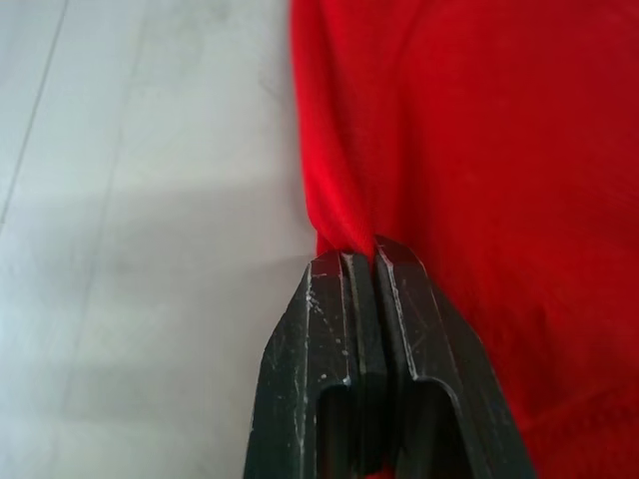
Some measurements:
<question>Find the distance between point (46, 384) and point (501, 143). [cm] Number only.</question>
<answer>14.4</answer>
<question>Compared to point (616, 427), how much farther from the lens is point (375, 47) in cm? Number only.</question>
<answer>3.9</answer>
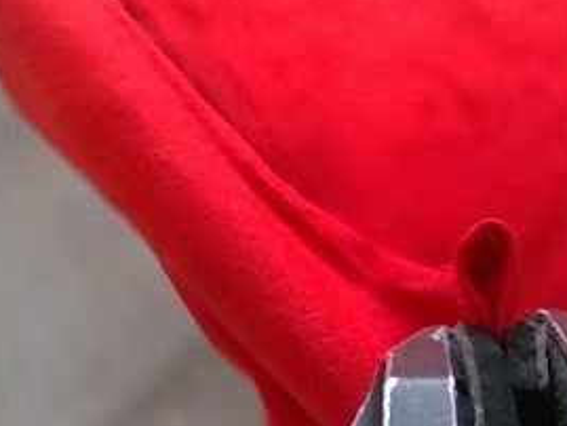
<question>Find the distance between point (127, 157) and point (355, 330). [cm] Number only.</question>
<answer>6.5</answer>
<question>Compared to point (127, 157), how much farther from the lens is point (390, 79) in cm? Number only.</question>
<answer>2.6</answer>
